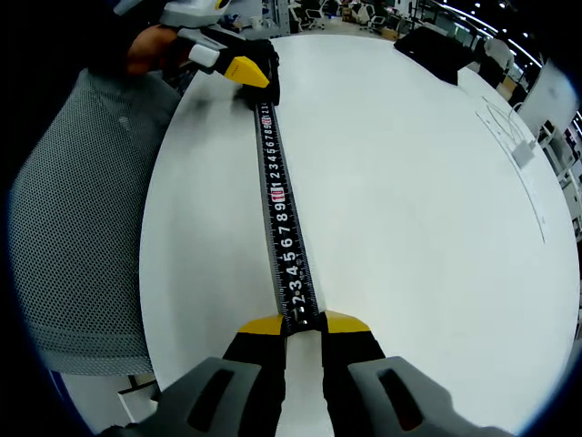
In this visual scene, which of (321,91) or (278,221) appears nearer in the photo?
(278,221)

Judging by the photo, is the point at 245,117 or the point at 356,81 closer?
the point at 245,117

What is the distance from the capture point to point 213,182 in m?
0.170

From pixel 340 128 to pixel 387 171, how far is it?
7.0cm

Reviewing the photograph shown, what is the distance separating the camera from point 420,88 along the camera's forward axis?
0.769 feet

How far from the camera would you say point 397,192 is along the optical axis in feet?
0.514

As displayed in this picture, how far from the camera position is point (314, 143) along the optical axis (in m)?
0.181

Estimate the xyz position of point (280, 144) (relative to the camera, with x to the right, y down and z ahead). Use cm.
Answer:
(-1.8, -7.6, 17.3)

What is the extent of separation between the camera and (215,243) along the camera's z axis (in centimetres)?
14.8

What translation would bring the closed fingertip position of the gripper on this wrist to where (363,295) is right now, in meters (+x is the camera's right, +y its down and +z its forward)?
(0.042, -0.010, 0.002)

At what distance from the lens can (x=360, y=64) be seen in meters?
0.264

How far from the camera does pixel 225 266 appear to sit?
5.54 inches

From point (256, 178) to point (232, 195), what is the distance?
0.087 ft

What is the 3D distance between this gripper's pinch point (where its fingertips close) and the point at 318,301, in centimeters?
1.2

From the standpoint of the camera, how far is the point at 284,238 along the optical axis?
135 mm

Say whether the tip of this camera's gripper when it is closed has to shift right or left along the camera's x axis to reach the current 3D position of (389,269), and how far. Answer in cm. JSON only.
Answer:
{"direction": "right", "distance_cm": 6.5}

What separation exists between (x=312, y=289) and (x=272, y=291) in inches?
1.20

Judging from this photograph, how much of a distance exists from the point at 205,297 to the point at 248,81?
0.688ft

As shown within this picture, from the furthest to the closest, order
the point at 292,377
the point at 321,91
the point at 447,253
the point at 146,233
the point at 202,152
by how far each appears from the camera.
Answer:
1. the point at 321,91
2. the point at 202,152
3. the point at 146,233
4. the point at 447,253
5. the point at 292,377

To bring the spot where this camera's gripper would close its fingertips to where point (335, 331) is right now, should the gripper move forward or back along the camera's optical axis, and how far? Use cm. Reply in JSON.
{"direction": "back", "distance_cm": 4.4}

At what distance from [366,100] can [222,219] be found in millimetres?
232

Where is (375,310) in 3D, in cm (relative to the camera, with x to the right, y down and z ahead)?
(5.5, 6.4, 12.3)

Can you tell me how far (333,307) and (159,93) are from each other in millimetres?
405

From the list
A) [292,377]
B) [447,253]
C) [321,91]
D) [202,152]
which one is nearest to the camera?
[292,377]

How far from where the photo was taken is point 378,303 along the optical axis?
125mm

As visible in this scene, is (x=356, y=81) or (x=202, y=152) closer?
(x=202, y=152)

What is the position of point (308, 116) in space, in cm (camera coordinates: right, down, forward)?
(1.1, -12.4, 19.8)
